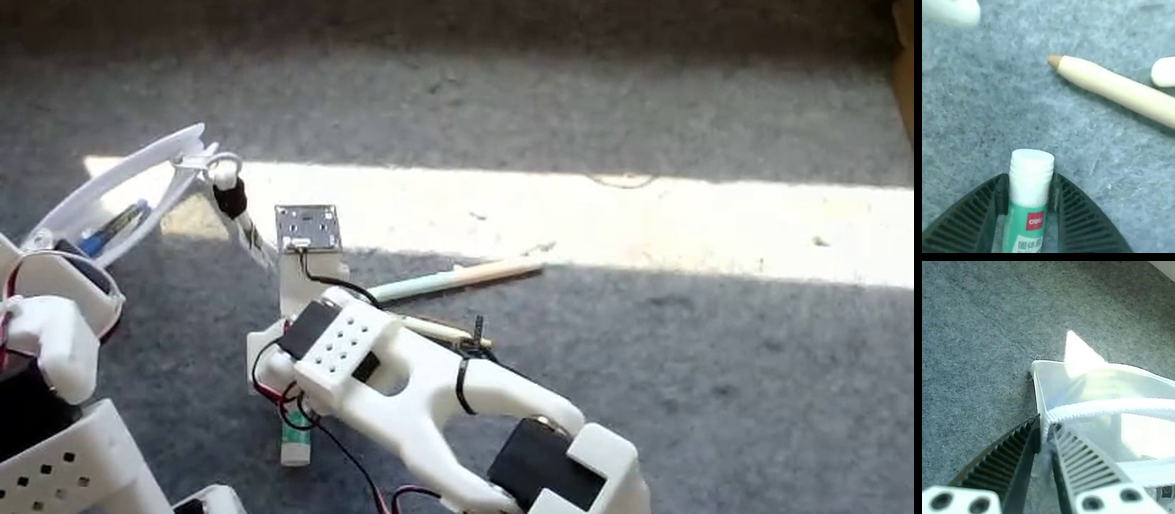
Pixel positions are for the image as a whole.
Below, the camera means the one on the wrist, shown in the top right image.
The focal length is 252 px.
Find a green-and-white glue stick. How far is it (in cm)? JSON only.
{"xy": [1029, 196], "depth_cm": 10.9}
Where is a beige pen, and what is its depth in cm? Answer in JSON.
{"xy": [1121, 92], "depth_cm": 10.1}
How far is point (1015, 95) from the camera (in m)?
0.119
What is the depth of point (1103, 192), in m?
0.119
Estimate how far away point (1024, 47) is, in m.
0.114
